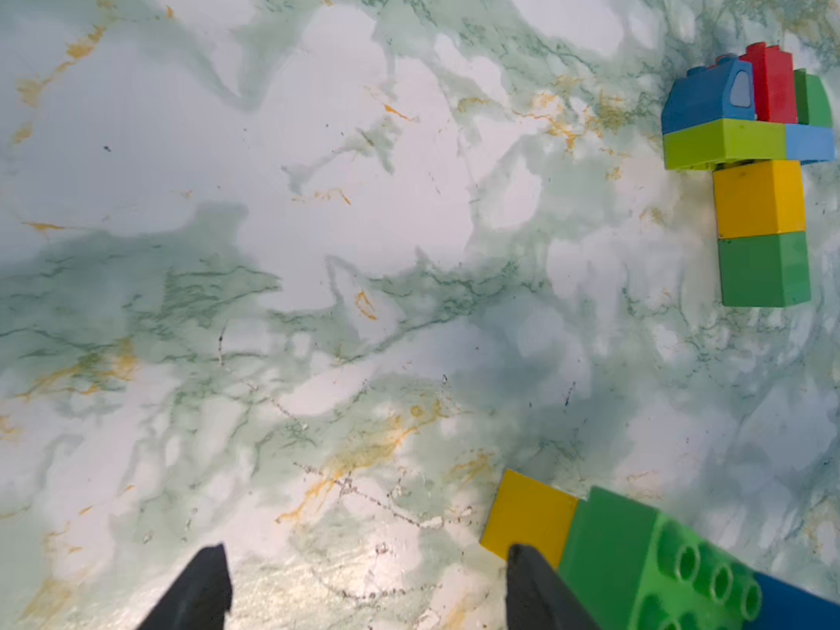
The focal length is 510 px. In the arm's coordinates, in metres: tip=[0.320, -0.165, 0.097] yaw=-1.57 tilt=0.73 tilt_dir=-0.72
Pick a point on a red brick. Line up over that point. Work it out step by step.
Red brick: pixel (772, 82)
Spot straight below the gripper: (225, 463)
Error right in the image ≈ 0.291 m
Error up in the image ≈ 0.164 m
Image right, in the arm's axes = (cos(yaw), sin(yaw)) = (cos(-1.57), sin(-1.57)) = (0.001, -1.000)
Image up, in the arm's axes = (-sin(yaw), cos(yaw)) = (1.000, 0.001)
Move = error right × image right + error up × image up = 0.291 × (0.001, -1.000) + 0.164 × (1.000, 0.001) = (0.164, -0.291) m
Goal = tip + move = (0.320, -0.165) + (0.164, -0.291) = (0.484, -0.456) m
Length of the move = √(0.164² + (-0.291)²) = 0.334 m
Lined up before moving (within 0.02 m)? 0.334 ≥ 0.02, so no
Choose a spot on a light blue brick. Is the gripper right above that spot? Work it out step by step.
Light blue brick: pixel (808, 143)
Spot straight below the gripper: (225, 463)
Error right in the image ≈ 0.332 m
Error up in the image ≈ 0.138 m
Image right, in the arm's axes = (cos(yaw), sin(yaw)) = (cos(-1.57), sin(-1.57)) = (0.001, -1.000)
Image up, in the arm's axes = (-sin(yaw), cos(yaw)) = (1.000, 0.001)
Move = error right × image right + error up × image up = 0.332 × (0.001, -1.000) + 0.138 × (1.000, 0.001) = (0.138, -0.332) m
Goal = tip + move = (0.320, -0.165) + (0.138, -0.332) = (0.458, -0.497) m
Length of the move = √(0.138² + (-0.332)²) = 0.360 m
Lined up (within 0.02 m)? 0.360 ≥ 0.02, so no
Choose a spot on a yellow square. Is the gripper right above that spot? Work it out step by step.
Yellow square: pixel (760, 197)
Spot straight below the gripper: (225, 463)
Error right in the image ≈ 0.292 m
Error up in the image ≈ 0.105 m
Image right, in the arm's axes = (cos(yaw), sin(yaw)) = (cos(-1.57), sin(-1.57)) = (0.001, -1.000)
Image up, in the arm's axes = (-sin(yaw), cos(yaw)) = (1.000, 0.001)
Move = error right × image right + error up × image up = 0.292 × (0.001, -1.000) + 0.105 × (1.000, 0.001) = (0.105, -0.292) m
Goal = tip + move = (0.320, -0.165) + (0.105, -0.292) = (0.425, -0.457) m
Length of the move = √(0.105² + (-0.292)²) = 0.310 m
Lined up (within 0.02 m)? 0.310 ≥ 0.02, so no
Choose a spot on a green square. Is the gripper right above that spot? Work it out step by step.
Green square: pixel (765, 270)
Spot straight below the gripper: (225, 463)
Error right in the image ≈ 0.297 m
Error up in the image ≈ 0.067 m
Image right, in the arm's axes = (cos(yaw), sin(yaw)) = (cos(-1.57), sin(-1.57)) = (0.001, -1.000)
Image up, in the arm's axes = (-sin(yaw), cos(yaw)) = (1.000, 0.001)
Move = error right × image right + error up × image up = 0.297 × (0.001, -1.000) + 0.067 × (1.000, 0.001) = (0.067, -0.297) m
Goal = tip + move = (0.320, -0.165) + (0.067, -0.297) = (0.387, -0.462) m
Length of the move = √(0.067² + (-0.297)²) = 0.304 m
Lined up (within 0.02 m)? 0.304 ≥ 0.02, so no
